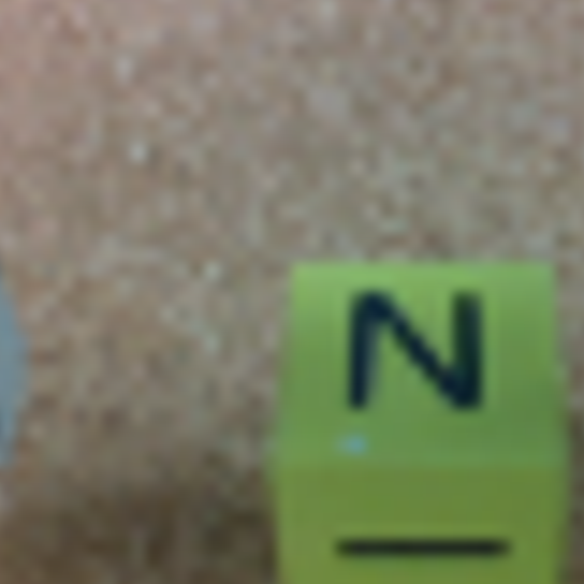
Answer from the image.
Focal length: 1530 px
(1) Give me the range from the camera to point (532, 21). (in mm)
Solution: I'd say 303 mm.
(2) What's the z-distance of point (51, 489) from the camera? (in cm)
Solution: Somewhere near 22.3 cm.
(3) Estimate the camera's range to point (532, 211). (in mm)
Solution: Estimated at 261 mm.
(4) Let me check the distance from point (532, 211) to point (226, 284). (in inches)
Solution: Looks like 2.1 in.
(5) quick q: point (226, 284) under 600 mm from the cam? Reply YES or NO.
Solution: YES
